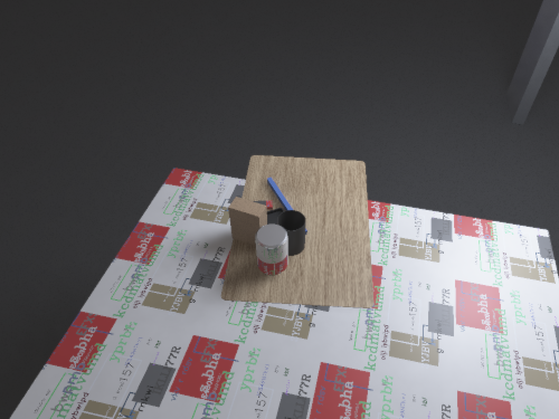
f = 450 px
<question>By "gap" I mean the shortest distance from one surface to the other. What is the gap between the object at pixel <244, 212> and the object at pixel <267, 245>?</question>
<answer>24 millimetres</answer>
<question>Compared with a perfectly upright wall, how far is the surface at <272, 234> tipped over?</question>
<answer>90°</answer>
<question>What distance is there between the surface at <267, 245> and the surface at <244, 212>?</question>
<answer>115 millimetres</answer>
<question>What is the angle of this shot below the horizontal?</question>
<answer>45°</answer>
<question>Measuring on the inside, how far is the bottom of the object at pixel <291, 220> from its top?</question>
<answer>90 millimetres</answer>
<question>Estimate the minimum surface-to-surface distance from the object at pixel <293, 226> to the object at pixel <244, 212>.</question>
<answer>33 millimetres</answer>
